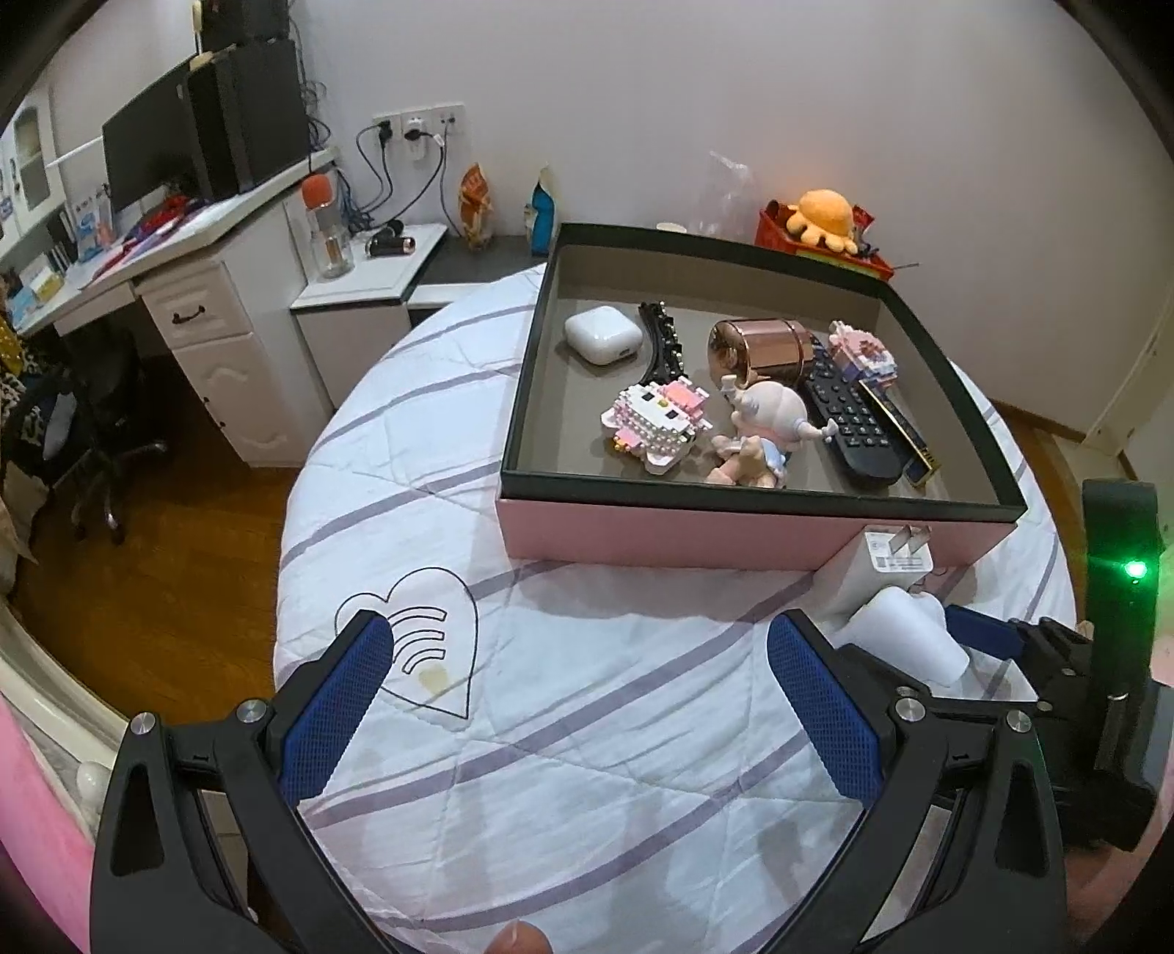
How far away does the orange plush sit from the point where this was shot?
A: 40.8 cm B: 80.2 cm C: 157.5 cm D: 309.5 cm

B

Measure the width of the earbud case from the image.
A: 2.6 cm B: 4.6 cm

B

Need the farther of the earbud case and the white charger plug from the camera.
A: the earbud case B: the white charger plug

A

